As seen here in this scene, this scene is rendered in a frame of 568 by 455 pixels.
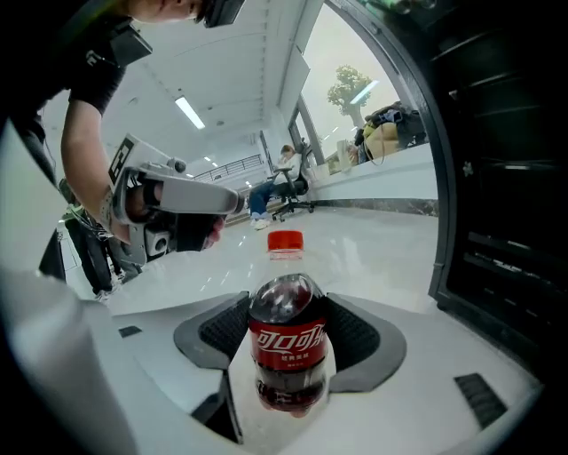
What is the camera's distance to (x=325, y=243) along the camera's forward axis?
68.2cm

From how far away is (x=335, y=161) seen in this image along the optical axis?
181.4 centimetres

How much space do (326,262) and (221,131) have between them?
4.529 meters

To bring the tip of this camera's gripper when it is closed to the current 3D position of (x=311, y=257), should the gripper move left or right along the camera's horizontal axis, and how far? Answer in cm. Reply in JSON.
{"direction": "right", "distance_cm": 11.7}

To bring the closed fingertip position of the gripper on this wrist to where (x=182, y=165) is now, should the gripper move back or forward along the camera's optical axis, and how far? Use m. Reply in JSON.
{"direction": "forward", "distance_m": 0.039}

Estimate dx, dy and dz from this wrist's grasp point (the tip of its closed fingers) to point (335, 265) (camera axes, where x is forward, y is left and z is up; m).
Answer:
(0.360, -0.189, -0.087)

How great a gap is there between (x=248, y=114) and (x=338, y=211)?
3.679m

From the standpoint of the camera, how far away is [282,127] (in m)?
2.748

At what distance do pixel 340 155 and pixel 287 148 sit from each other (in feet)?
3.336

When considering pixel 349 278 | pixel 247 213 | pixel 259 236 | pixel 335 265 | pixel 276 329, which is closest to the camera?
pixel 276 329

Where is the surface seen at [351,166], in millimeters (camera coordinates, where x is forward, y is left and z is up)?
(1048, -564, 528)

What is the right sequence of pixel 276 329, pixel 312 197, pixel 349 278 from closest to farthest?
pixel 276 329, pixel 349 278, pixel 312 197

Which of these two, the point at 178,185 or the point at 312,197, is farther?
the point at 312,197

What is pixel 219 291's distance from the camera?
0.496m

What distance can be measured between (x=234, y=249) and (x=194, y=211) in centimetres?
108.4

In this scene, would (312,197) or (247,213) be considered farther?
(247,213)

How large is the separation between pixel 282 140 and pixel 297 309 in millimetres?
3438

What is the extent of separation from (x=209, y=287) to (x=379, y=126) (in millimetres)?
1352

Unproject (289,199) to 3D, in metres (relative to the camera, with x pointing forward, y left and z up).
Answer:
(1.889, -0.049, 0.394)

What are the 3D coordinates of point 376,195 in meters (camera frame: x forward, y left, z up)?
(0.900, -0.690, 0.245)

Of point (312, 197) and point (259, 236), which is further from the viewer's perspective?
point (312, 197)

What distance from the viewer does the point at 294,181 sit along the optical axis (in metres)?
1.720

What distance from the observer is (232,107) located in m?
2.483

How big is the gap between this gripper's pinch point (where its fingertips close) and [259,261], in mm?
630

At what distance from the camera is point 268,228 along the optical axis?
1.521 meters

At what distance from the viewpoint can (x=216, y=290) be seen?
51.2cm

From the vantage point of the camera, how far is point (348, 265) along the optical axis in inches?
17.34
